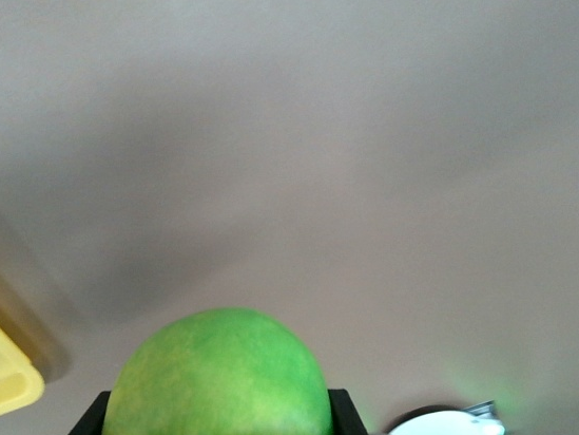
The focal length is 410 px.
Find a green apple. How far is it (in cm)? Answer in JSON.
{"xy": [219, 410], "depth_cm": 11.5}
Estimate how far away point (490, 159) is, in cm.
36.3
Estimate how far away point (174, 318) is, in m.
0.421
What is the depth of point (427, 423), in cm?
51.5
